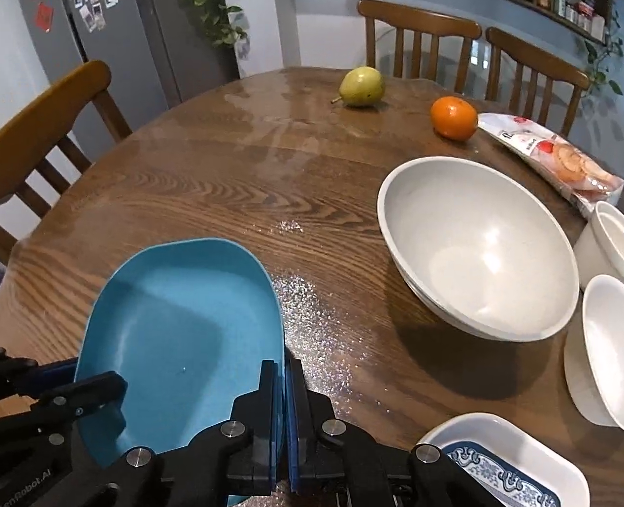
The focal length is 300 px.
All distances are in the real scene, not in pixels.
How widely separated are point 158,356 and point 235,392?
5.5 centimetres

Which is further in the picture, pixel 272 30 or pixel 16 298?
pixel 272 30

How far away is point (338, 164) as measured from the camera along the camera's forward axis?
29.0cm

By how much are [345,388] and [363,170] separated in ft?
0.661

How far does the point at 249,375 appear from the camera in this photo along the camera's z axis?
0.432 feet

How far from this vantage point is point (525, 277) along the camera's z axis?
0.176 m

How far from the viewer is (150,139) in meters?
0.361

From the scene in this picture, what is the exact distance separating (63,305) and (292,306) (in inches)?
7.72

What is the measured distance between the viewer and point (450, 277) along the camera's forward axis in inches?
7.76

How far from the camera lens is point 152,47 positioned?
2.512 feet

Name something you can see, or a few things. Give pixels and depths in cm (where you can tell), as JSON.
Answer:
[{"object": "large white bowl", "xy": [478, 248], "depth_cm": 20.6}, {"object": "smaller white bowl", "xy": [610, 352]}, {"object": "pear", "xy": [363, 85], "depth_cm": 34.7}, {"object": "small white cup", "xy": [621, 242]}, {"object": "snack packet", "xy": [551, 153]}]

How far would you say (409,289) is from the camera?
0.648 ft

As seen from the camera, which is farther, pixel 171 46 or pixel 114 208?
pixel 171 46

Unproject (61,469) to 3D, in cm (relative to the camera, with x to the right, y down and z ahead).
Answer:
(-9.1, 7.7, 6.1)

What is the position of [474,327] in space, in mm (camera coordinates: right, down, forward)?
(73, 31, 119)

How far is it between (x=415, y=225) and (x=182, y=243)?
0.150 metres

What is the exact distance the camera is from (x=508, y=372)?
15.6cm

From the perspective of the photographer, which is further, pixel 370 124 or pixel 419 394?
pixel 370 124
